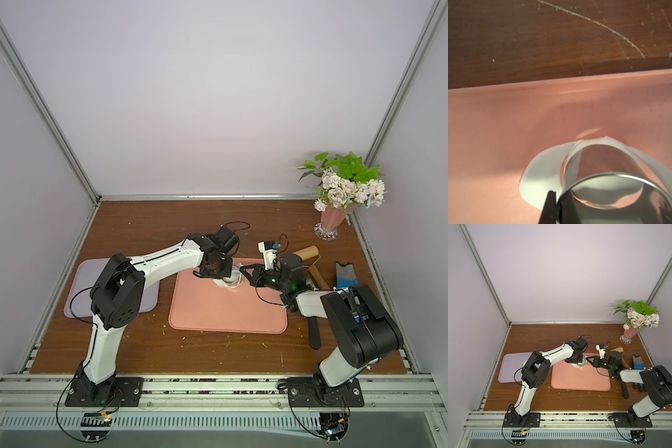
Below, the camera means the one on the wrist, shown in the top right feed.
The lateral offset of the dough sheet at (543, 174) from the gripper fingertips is 0.3 inches left.
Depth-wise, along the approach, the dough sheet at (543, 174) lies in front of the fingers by 0.7 inches.
